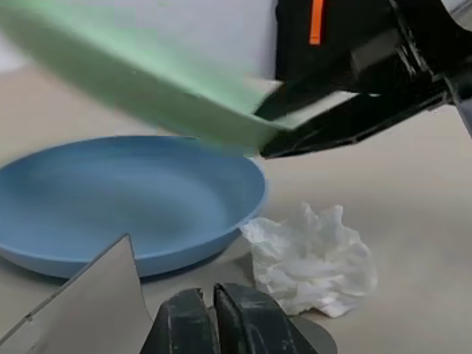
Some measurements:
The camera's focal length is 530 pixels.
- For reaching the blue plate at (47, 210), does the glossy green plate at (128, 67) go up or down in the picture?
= down
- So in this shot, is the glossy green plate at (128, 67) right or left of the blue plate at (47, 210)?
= right
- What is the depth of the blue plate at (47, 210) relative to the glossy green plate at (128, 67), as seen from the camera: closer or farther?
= farther
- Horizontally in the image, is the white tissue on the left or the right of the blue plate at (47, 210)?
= right
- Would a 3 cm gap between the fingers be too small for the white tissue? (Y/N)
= Y
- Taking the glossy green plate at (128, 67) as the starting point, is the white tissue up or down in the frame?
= down
